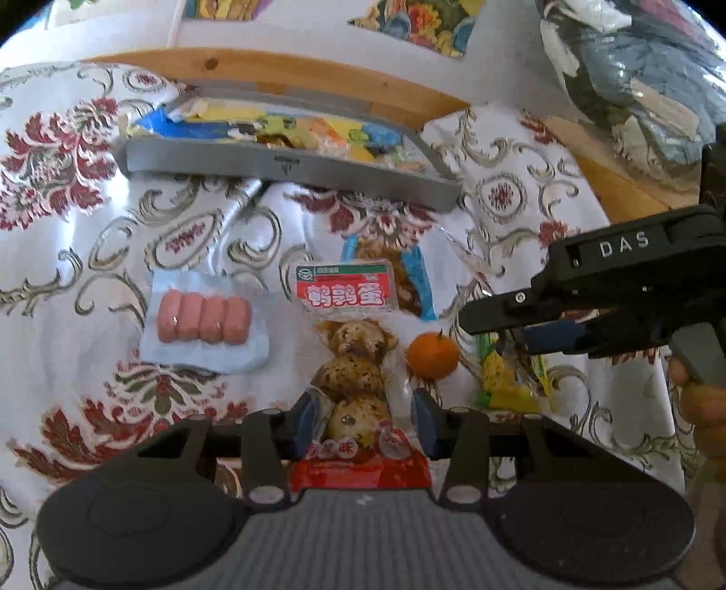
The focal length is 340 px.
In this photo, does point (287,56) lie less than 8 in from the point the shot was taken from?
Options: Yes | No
No

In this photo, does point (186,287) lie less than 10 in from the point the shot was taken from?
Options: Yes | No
Yes

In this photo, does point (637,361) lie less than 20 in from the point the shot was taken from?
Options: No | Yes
Yes

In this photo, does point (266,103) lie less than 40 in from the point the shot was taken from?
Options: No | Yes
Yes

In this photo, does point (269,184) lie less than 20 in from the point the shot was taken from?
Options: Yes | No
Yes

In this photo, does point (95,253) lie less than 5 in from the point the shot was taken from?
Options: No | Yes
No

